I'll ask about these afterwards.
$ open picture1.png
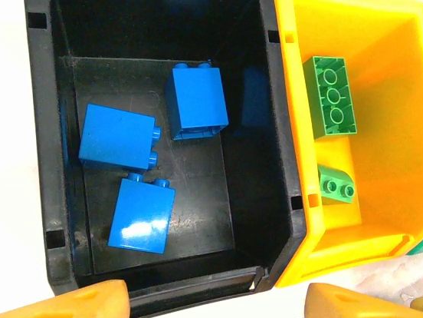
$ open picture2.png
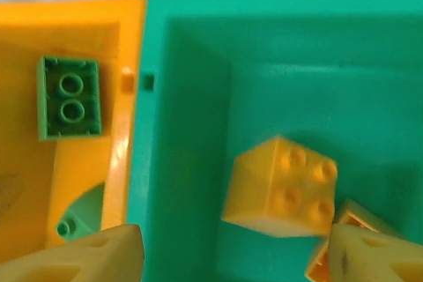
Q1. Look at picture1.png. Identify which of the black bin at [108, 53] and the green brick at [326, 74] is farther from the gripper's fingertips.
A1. The green brick.

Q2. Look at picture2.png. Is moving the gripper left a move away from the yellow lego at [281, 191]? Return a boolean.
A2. True

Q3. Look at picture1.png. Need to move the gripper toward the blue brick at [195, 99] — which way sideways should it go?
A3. Left.

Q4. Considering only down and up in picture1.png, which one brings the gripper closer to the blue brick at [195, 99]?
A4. Up.

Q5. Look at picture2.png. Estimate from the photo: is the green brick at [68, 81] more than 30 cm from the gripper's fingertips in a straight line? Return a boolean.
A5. False

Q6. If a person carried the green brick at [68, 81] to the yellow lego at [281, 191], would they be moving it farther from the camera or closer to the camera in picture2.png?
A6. Closer.

